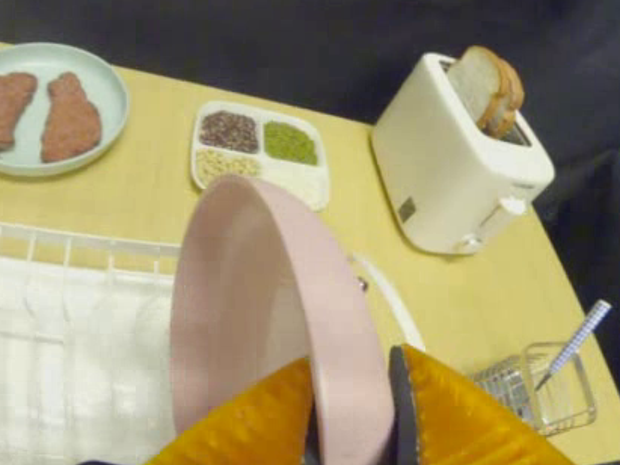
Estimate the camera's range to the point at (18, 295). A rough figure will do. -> Approximately 334 mm
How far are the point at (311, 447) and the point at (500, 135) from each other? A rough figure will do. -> Approximately 468 mm
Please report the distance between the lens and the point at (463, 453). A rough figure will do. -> Approximately 91 mm
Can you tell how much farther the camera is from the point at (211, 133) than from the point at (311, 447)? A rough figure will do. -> Approximately 440 mm
